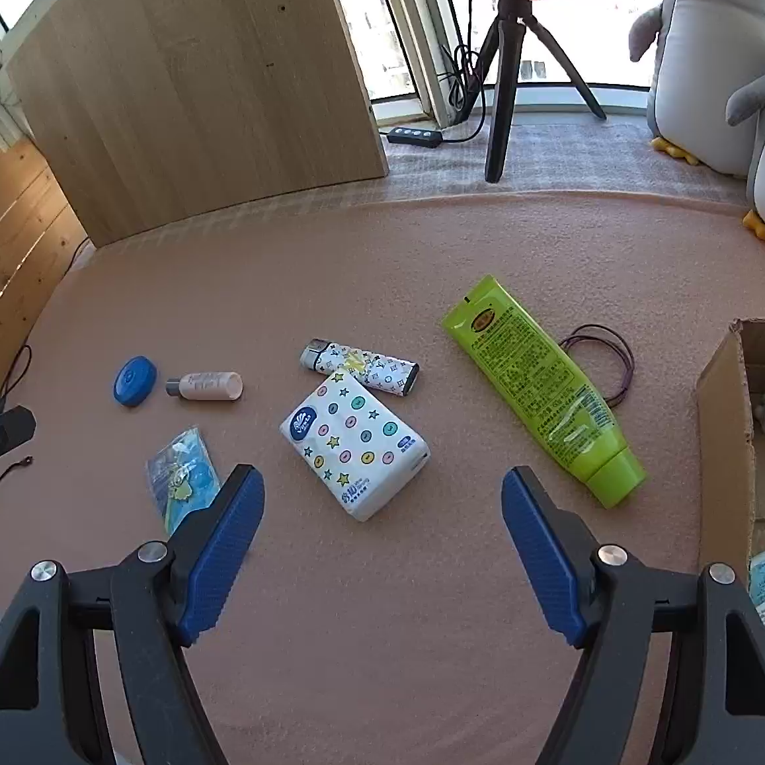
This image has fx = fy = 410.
Across, is the tissue pack bigger than 40 mm? True or false?
Answer:
True
Find the distance between the cardboard box and the camera.
Answer:
150 mm
Distance from the tissue pack located at [355, 454] to the cardboard box located at [722, 382]?
Answer:
195 mm
